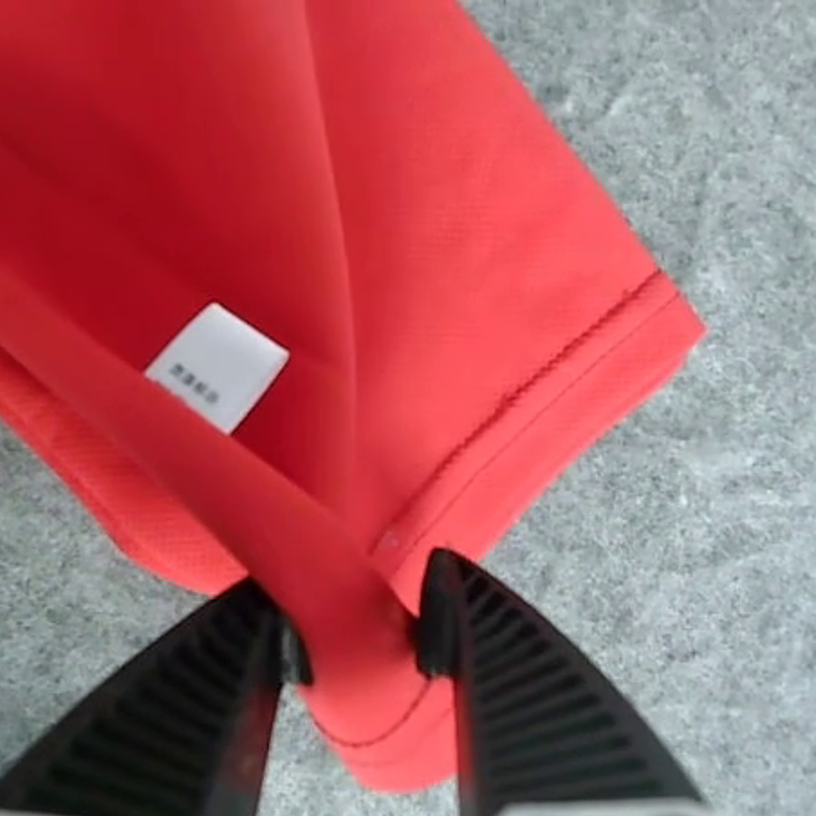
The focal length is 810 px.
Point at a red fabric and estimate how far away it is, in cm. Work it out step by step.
Position in the image: (64, 176)
Opposite edges: (56, 467), (494, 52)
Size in the image = sqrt((494 - 56)^2 + (467 - 52)^2) = 603 px
Real size ≈ 12.8 cm
Depth = focal length * real size / size in the image = 810 * 12.8 / 603 = 17.2 cm
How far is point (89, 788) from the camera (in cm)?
8.0
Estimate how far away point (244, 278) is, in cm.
16.4
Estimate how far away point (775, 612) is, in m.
0.214
